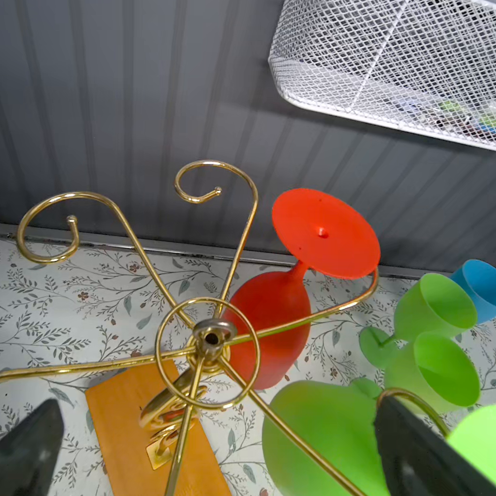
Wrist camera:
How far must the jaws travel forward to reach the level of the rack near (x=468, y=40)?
Looks like 31.4 cm.
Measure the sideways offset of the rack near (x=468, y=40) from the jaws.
It's 26.5 cm right.
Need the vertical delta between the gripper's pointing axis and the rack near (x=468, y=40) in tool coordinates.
Roughly 11.2 cm up.
